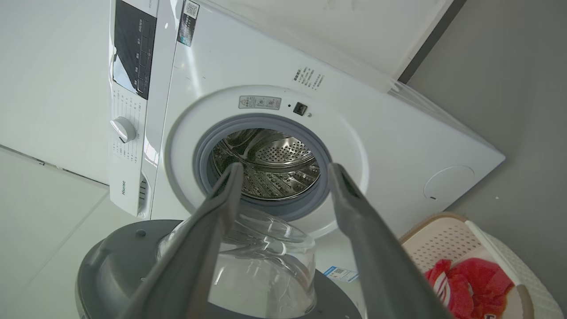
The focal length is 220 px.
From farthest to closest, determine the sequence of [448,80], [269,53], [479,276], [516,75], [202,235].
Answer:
1. [448,80]
2. [516,75]
3. [479,276]
4. [269,53]
5. [202,235]

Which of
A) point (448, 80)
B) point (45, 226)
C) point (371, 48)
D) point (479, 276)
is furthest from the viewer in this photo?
point (45, 226)

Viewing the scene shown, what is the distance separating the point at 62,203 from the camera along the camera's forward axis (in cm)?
112.3

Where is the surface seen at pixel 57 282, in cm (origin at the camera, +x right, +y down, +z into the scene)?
(-94.3, 54.0, 86.7)

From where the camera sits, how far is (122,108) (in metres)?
0.453

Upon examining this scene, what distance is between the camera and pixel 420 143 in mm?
436

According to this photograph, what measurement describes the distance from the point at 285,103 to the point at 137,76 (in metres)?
0.283

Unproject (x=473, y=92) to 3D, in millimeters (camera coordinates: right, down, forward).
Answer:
(559, -184, 614)

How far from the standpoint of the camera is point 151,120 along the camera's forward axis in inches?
17.90

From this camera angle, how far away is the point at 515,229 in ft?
1.347

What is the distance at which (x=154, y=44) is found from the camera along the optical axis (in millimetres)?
370

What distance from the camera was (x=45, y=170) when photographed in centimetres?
121.9

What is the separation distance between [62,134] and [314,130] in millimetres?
1422

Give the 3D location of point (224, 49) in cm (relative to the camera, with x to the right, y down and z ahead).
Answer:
(-9.4, -17.6, 36.2)

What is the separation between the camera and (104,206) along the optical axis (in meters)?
1.198

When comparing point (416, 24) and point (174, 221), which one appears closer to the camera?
point (174, 221)

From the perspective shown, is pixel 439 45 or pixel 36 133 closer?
pixel 439 45

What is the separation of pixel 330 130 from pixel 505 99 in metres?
0.471

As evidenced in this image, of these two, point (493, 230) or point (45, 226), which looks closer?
point (493, 230)

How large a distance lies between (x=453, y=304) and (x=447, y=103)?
57.7 centimetres

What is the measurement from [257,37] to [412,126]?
1.069 feet

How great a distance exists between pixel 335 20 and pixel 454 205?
730 mm

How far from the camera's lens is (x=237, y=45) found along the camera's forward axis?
357 mm
